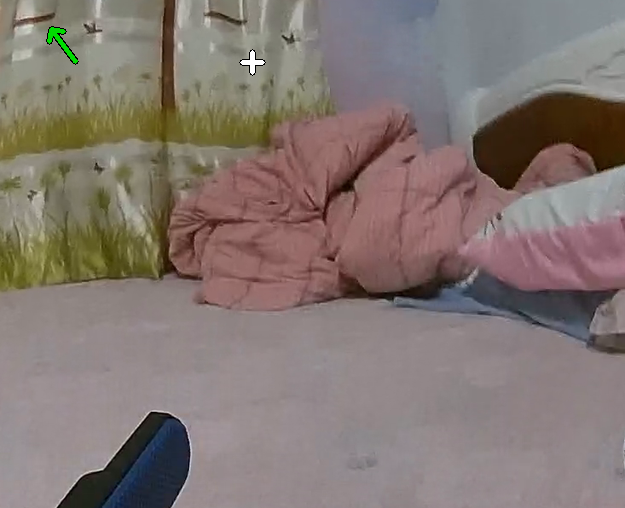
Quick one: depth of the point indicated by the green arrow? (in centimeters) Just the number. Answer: 110.9
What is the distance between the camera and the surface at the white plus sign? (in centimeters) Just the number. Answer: 129.7
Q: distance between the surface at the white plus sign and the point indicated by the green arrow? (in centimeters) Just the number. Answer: 54.2
